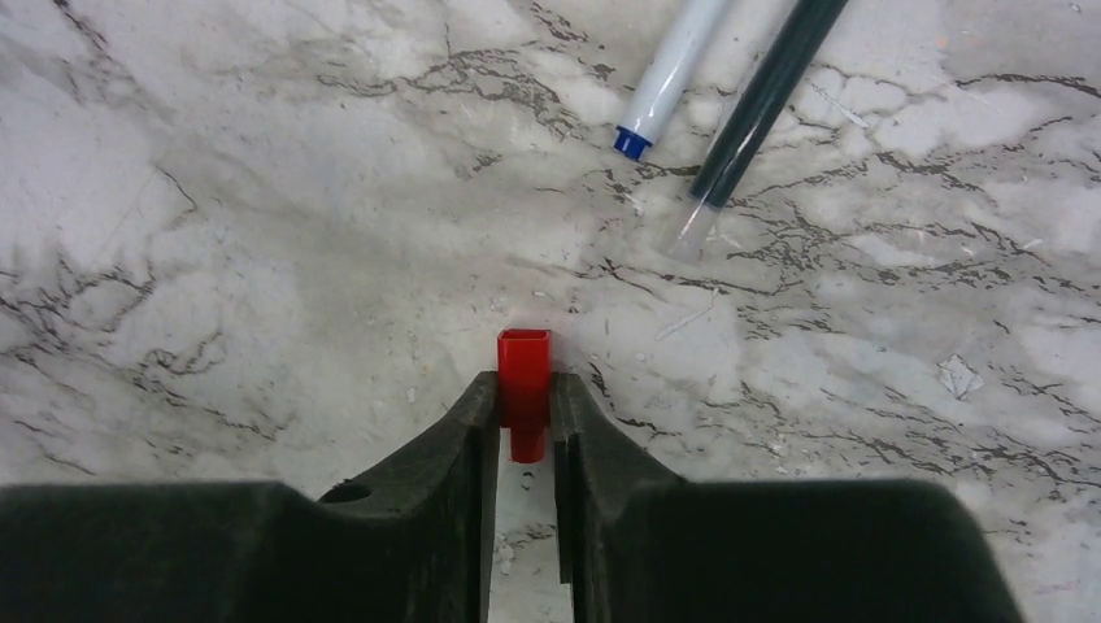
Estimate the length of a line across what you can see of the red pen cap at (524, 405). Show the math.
Physical size: about 3.6 cm
Edges: (524, 329), (524, 462)
Apparent size = 462 - 329 = 133 px
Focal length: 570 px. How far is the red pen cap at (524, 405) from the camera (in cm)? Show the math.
Depth = focal length * physical size / apparent size = 570 * 3.6 / 133 = 15.4 cm
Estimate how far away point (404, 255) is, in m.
0.150
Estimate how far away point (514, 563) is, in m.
0.165
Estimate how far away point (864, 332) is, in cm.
14.0
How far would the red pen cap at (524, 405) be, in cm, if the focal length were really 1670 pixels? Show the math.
Depth = focal length * physical size / apparent size = 1670 * 3.6 / 133 = 45.2 cm
